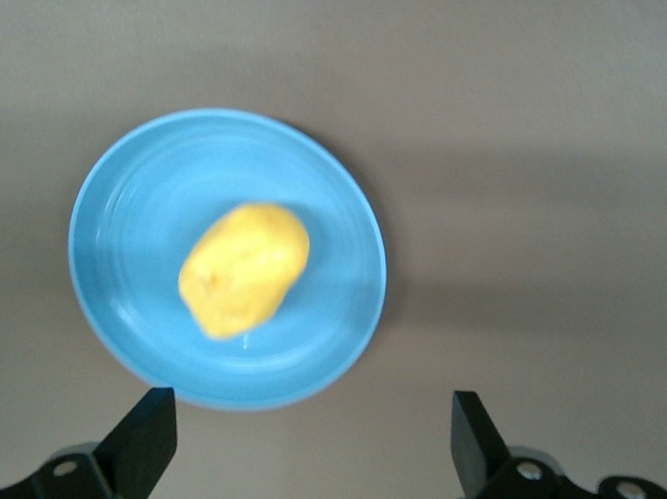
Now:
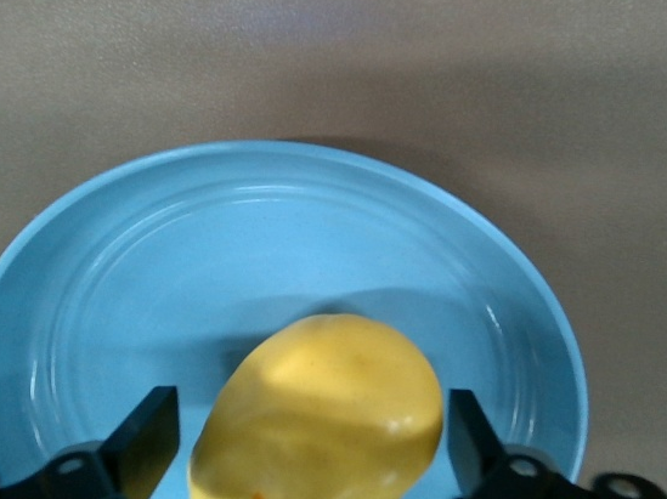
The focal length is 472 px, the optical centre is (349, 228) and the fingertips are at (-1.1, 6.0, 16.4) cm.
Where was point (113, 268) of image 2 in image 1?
[154, 171]
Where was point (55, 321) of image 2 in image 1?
[120, 192]
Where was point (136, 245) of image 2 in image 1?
[168, 161]
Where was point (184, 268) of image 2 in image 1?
[191, 177]
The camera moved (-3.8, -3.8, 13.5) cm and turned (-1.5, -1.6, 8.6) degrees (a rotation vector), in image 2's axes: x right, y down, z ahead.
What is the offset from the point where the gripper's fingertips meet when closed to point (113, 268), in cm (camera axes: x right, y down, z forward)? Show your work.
Same point in image 1: (154, 171)
Lens distortion: small
Corrected for the turn = (154, 171) rotated by (1.5, 1.6, -8.6) degrees = (162, 188)
Parallax in y = 188 − 268 = -80 px
Pixels from centre = 188 − 228 = -40 px
Depth = (focal length × move down − pixels from centre × move ahead) ÷ parallax = (472 × (-3.8) − (-40) × 13.5) ÷ (-80) = (-1793.6 − (-540)) ÷ (-80) = -1253.6 ÷ (-80) = 15.7 cm
Right of the camera = (x − centre x) × depth ÷ focal length = (113 − 349) × 15.7 ÷ 472 = -7.8 cm
Down from the camera = (y − centre y) × depth ÷ focal length = (268 − 228) × 15.7 ÷ 472 = 1.3 cm
Offset = (right, down, depth) − fingertips = (-7.8, 1.3, 15.7) − (-1.1, 6.0, 16.4) = (-6.7, -4.7, -0.7) cm
Would closing now pinch that exact spot? no
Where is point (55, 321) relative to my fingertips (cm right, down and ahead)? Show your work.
Same point in image 1: (120, 192)
Lens distortion: small
Corrected for the turn = (120, 192) rotated by (1.5, 1.6, -8.6) degrees = (132, 213)
Parallax in y = 213 − 321 = -108 px
Pixels from centre = 213 − 228 = -15 px
Depth = (focal length × move down − pixels from centre × move ahead) ÷ parallax = (472 × (-3.8) − (-15) × 13.5) ÷ (-108) = (-1793.6 − (-202.5)) ÷ (-108) = -1591.1 ÷ (-108) = 14.7 cm
Right of the camera = (x − centre x) × depth ÷ focal length = (55 − 349) × 14.7 ÷ 472 = -9.2 cm
Down from the camera = (y − centre y) × depth ÷ focal length = (321 − 228) × 14.7 ÷ 472 = 2.9 cm
Offset = (right, down, depth) − fingertips = (-9.2, 2.9, 14.7) − (-1.1, 6.0, 16.4) = (-8.1, -3.1, -1.7) cm
Would closing now pinch that exact spot? no
